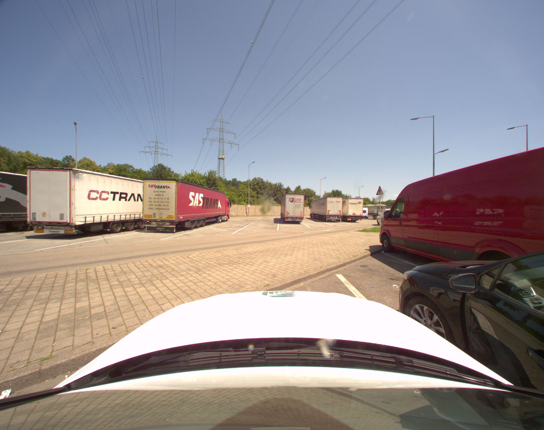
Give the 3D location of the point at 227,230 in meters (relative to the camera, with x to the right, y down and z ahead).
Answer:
(-4.27, 1.46, 18.00)

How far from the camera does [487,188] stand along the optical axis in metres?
3.89

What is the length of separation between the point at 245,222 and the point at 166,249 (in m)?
20.0

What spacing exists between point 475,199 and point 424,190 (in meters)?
1.73

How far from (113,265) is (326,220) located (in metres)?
35.4

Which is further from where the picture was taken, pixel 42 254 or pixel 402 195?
pixel 42 254

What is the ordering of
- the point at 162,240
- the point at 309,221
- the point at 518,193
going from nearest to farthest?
the point at 518,193 → the point at 162,240 → the point at 309,221

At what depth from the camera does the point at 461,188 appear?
4.51m

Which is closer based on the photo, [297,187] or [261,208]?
[261,208]

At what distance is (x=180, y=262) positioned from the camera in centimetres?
581

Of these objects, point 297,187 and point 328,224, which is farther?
point 297,187

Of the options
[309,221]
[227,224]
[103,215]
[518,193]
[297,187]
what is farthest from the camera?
[297,187]

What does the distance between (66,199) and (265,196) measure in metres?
46.4

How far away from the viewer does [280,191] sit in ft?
201

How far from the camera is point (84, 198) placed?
12140mm

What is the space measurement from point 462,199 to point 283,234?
37.5 feet

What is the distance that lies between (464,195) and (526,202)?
1.20m

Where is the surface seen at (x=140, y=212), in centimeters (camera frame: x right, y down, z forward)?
(-1123, -10, 1686)

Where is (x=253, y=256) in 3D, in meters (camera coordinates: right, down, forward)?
(-0.72, 1.37, 6.61)

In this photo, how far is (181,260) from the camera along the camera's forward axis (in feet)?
19.9

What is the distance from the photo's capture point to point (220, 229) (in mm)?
18832

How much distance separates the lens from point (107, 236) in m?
13.0

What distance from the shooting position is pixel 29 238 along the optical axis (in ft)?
39.3
